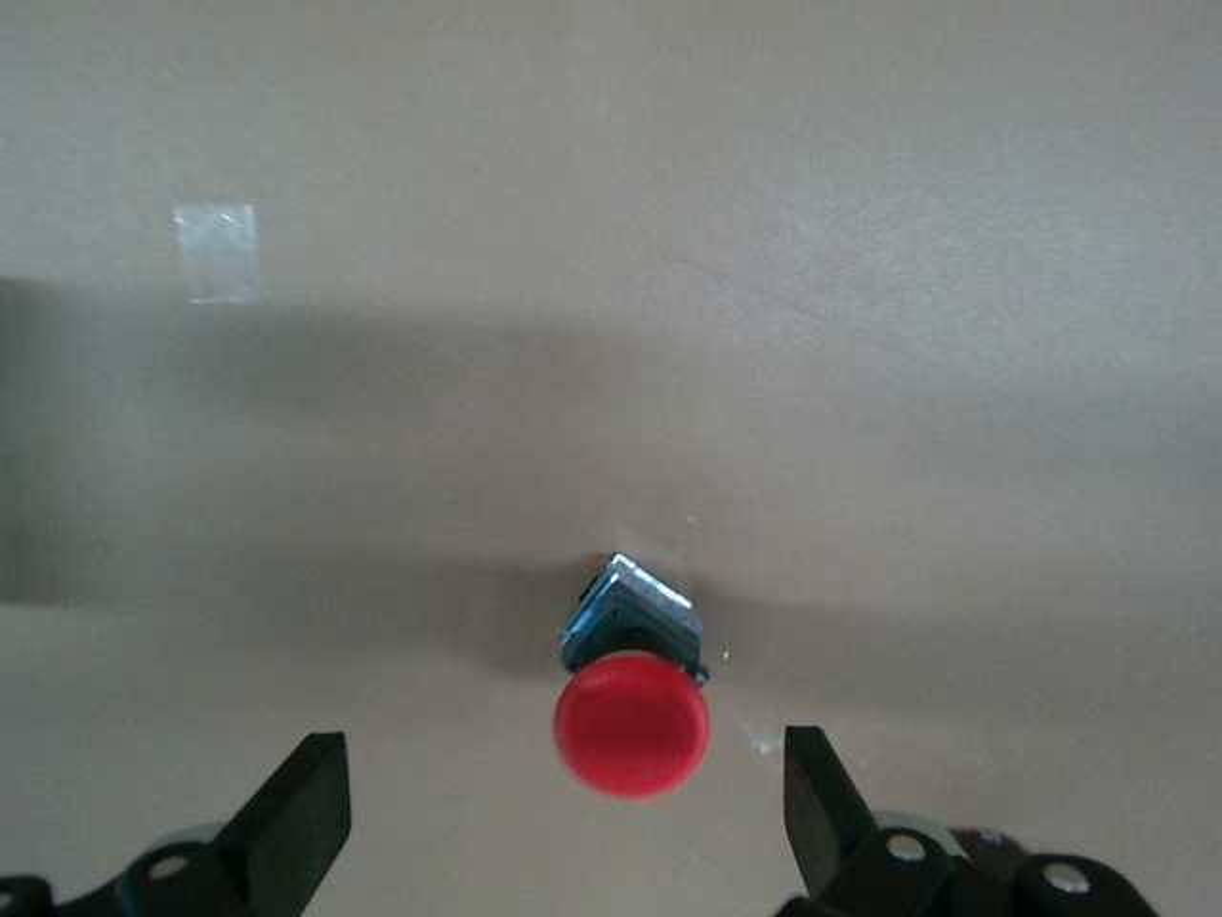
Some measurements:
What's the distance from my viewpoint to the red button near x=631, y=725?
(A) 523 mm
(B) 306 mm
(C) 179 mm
(C)
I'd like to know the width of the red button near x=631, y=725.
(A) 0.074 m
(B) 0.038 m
(B)
